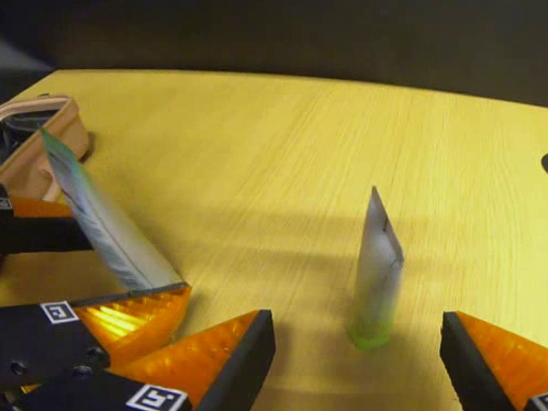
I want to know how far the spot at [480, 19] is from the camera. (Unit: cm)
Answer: 27.9 cm.
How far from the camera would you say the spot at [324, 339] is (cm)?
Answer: 20.8 cm.
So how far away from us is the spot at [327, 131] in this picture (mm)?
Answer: 367 mm.
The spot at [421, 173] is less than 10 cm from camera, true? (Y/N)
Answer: N.
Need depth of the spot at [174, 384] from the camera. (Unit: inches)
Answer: 3.8 in.
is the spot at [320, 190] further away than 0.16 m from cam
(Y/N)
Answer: Y.
